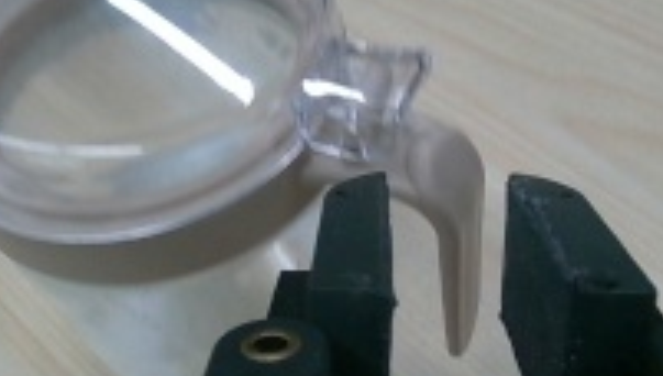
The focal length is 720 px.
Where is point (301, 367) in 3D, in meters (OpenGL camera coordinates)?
(-0.003, -0.017, -0.068)

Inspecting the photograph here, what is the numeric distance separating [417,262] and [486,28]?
10.5 centimetres

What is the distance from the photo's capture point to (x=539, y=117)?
239mm

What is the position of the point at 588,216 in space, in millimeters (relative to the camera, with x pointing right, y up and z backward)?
(33, -4, -89)

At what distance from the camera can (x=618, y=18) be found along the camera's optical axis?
0.264m

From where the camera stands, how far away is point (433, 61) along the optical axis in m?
0.257

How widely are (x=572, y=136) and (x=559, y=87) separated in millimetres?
22

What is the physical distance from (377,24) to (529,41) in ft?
0.187

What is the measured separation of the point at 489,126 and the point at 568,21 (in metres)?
0.062

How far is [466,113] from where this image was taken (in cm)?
24.3

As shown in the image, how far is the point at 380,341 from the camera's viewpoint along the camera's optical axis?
0.075 meters

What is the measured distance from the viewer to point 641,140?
0.230m

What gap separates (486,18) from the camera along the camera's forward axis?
0.270 meters

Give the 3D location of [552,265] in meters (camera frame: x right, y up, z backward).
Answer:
(0.025, -0.009, -0.080)

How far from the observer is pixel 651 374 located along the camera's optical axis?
2.75 inches

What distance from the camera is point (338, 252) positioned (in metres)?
0.083
